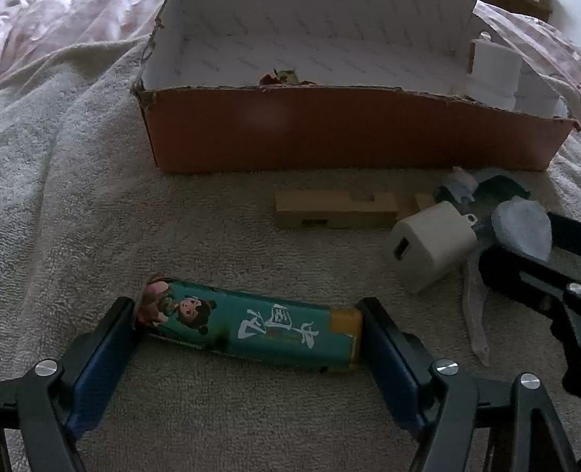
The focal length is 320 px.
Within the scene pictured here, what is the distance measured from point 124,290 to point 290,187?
86 mm

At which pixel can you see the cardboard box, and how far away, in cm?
(354, 135), 13.8 cm

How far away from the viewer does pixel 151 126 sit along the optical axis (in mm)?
117

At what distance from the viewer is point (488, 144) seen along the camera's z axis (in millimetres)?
153

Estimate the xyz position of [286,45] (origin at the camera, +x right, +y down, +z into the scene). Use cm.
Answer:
(0.0, -15.1, 22.7)

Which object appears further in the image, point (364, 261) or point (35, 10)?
point (35, 10)

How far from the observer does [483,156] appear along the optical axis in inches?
6.35

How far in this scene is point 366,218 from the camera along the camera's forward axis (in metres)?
0.137

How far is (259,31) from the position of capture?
0.768 feet

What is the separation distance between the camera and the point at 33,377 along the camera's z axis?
0.189 ft

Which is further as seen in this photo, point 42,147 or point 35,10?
point 35,10

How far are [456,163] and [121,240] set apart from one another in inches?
6.92

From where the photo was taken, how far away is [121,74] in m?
0.193

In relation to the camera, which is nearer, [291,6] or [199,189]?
[199,189]

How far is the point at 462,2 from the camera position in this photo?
216mm

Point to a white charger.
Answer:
(430, 249)

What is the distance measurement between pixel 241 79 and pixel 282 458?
20.4cm

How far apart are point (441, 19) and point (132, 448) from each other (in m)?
0.375

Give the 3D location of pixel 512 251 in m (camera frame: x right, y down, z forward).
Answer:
(0.093, 0.008, 0.111)

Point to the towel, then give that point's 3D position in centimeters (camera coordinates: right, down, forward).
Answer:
[11, 178], at (-14.6, -2.9, 12.1)
